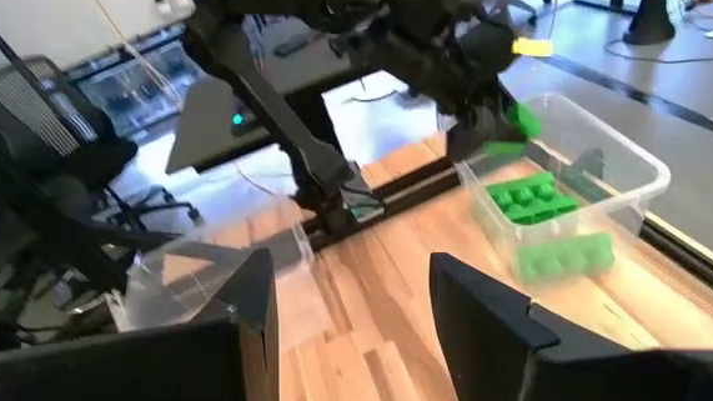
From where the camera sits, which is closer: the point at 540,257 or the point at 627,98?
the point at 540,257

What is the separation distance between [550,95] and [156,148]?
126.94 inches

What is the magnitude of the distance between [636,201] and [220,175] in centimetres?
260.5

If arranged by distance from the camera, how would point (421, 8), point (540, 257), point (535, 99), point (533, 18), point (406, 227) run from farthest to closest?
1. point (533, 18)
2. point (406, 227)
3. point (535, 99)
4. point (540, 257)
5. point (421, 8)

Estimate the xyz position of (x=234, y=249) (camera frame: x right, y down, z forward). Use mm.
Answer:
(-204, 81, 671)

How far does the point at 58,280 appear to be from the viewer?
2.428m

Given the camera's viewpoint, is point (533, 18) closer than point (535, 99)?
No

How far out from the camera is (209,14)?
502 mm

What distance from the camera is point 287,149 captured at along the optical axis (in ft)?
2.024

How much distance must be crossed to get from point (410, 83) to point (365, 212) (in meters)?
0.335

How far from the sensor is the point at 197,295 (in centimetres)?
66.4

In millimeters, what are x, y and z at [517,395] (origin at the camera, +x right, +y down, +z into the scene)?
(26, 32, 66)

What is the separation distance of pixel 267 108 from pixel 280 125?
0.031 m

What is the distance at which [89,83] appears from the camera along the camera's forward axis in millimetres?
2869

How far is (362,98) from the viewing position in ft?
9.799

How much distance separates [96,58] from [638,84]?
11.122 ft

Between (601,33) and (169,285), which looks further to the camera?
(601,33)

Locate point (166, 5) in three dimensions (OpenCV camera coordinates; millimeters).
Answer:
(-1282, -1313, 2683)

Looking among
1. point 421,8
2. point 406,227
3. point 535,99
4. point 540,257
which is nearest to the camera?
point 421,8

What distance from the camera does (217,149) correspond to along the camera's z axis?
1009 millimetres

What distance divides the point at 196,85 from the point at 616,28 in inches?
107.75

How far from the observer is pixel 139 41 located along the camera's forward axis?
274.7cm

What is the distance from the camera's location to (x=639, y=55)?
94.55 inches
